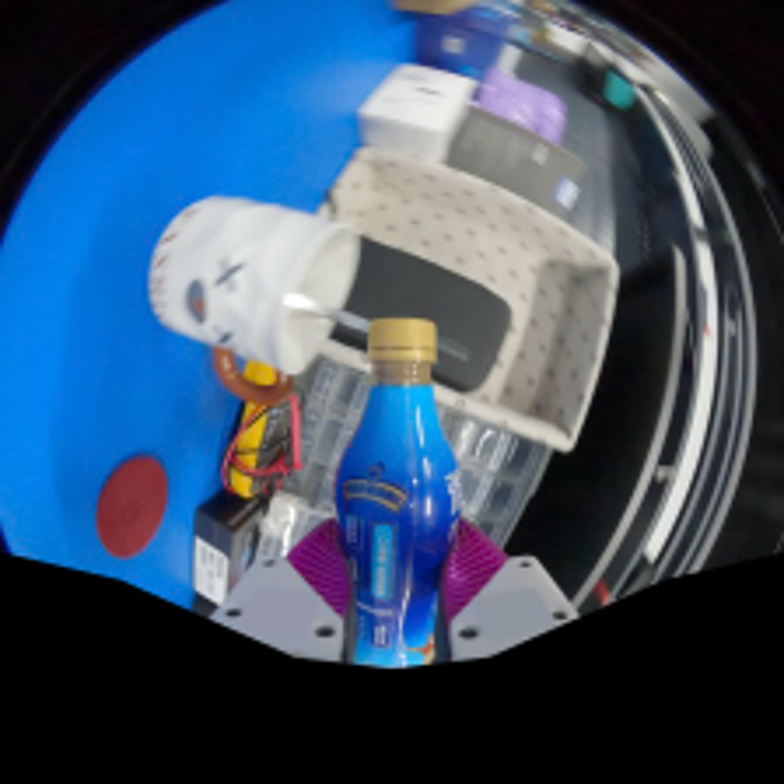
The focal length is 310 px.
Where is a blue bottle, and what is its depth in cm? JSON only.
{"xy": [397, 526], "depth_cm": 10.1}
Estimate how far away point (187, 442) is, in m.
0.207
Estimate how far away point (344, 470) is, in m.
0.110
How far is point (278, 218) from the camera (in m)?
0.113
